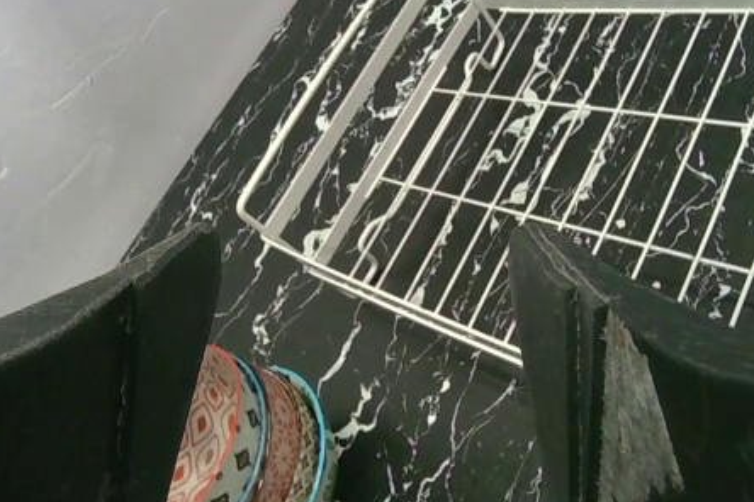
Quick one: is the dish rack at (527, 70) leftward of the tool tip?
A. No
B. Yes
A
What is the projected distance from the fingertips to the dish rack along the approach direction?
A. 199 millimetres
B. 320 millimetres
B
